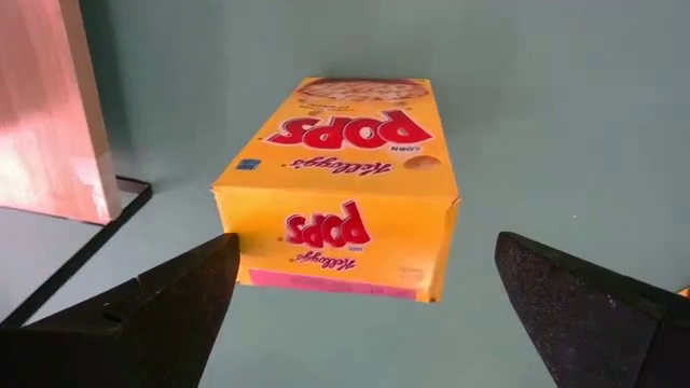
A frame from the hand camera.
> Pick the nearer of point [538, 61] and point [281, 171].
point [281, 171]
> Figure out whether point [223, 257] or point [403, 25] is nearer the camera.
point [223, 257]
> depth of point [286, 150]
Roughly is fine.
12 cm
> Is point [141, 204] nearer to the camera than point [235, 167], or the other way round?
point [235, 167]
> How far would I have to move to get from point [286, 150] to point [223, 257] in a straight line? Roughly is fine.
4 cm
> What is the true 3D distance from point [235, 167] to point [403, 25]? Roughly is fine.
13 cm
